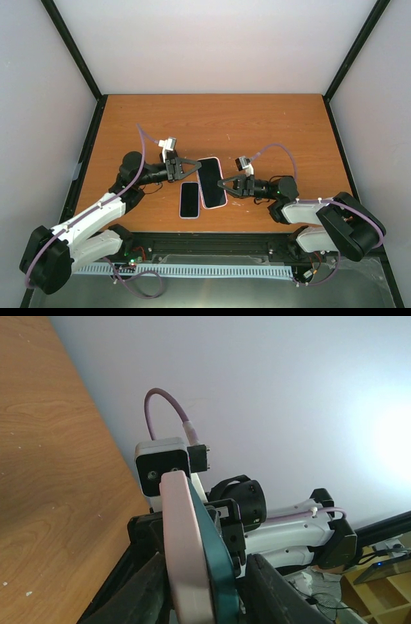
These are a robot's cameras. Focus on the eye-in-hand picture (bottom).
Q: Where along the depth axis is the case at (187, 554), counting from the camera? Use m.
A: The depth is 0.077 m.
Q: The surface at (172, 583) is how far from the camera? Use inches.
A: Approximately 2.9 in.
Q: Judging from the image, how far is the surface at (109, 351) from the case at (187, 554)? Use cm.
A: Best guess: 74.4 cm.
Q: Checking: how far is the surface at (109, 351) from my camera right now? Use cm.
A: 69.3 cm or so.
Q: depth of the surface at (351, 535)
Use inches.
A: Its depth is about 14.6 in.
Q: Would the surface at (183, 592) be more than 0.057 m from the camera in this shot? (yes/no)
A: Yes
